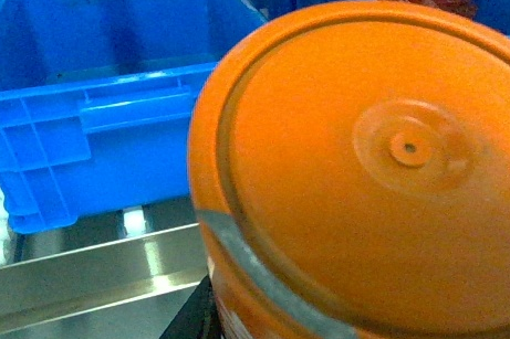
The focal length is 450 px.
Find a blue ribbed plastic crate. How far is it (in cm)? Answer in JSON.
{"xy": [81, 70], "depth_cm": 77.2}
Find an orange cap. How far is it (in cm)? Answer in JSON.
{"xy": [385, 147], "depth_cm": 6.2}
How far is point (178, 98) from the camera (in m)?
0.406
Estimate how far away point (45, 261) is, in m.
0.416
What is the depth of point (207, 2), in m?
0.763
